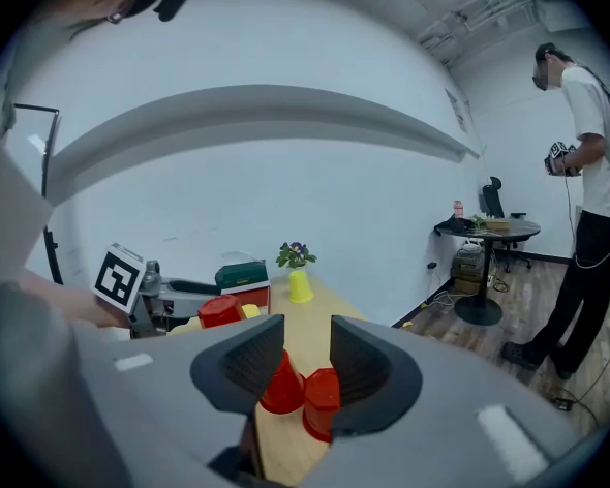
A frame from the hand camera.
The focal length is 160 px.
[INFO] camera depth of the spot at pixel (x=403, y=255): 93.2 cm
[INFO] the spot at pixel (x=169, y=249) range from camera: 51.0 cm
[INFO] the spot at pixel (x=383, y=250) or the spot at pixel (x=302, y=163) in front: The spot at pixel (x=302, y=163)
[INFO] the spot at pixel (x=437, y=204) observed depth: 104.7 cm
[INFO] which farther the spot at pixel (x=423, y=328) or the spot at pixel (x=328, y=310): The spot at pixel (x=423, y=328)
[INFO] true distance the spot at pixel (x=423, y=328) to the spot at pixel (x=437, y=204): 100.4 cm
